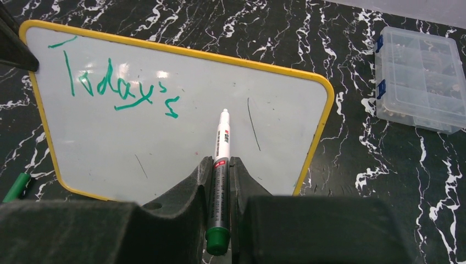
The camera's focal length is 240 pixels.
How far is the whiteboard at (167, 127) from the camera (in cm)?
25.1
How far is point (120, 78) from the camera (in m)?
0.23
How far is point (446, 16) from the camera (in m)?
0.53
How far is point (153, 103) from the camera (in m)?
0.23
